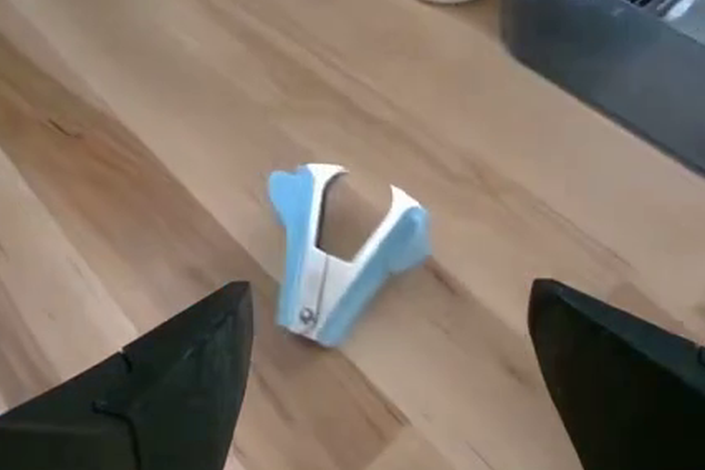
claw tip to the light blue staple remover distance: 60 mm
